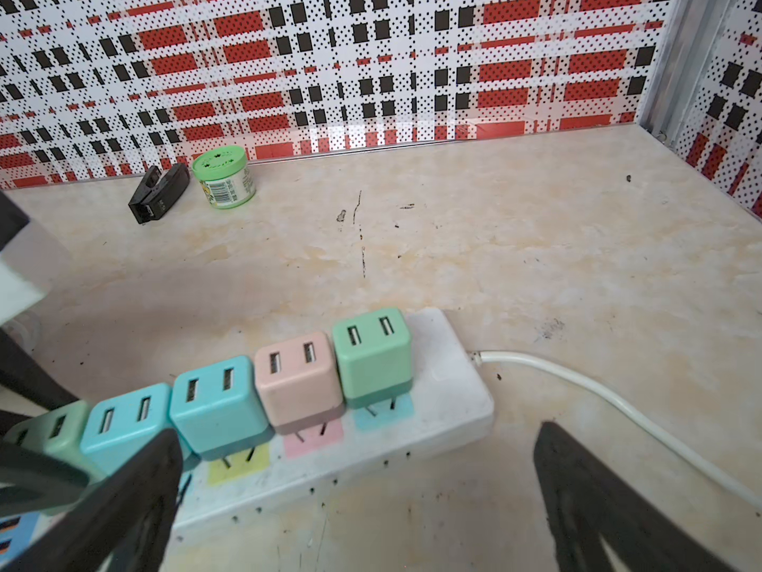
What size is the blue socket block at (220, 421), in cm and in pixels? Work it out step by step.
Actual span ≈ 4.6 cm
Opposite edges: (203, 367), (231, 453)
Apparent span = √((231 − 203)² + (453 − 367)²) = 90 px
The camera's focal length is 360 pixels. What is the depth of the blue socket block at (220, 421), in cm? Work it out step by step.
Depth = focal length × actual span / apparent span = 360 × 4.6 / 90 = 18.4 cm
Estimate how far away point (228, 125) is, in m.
0.587
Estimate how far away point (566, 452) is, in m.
0.083
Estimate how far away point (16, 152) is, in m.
0.631
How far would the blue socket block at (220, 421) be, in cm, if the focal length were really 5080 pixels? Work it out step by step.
Depth = focal length × actual span / apparent span = 5080 × 4.6 / 90 = 259.6 cm
